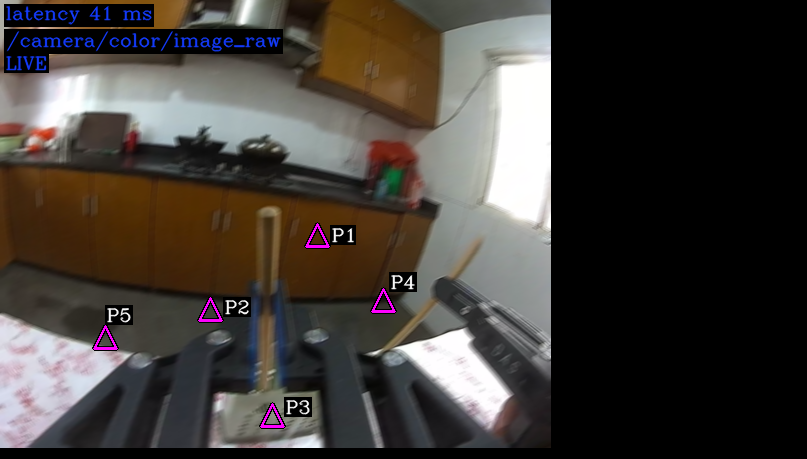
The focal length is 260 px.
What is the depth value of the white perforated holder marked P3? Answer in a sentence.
That's 0.7 feet.

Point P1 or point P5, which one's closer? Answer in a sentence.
The nearer one is point P5.

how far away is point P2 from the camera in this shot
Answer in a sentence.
I'd say 4.6 feet.

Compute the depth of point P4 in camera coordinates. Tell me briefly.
Close to 6.2 feet.

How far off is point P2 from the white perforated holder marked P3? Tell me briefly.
roughly 4.2 feet

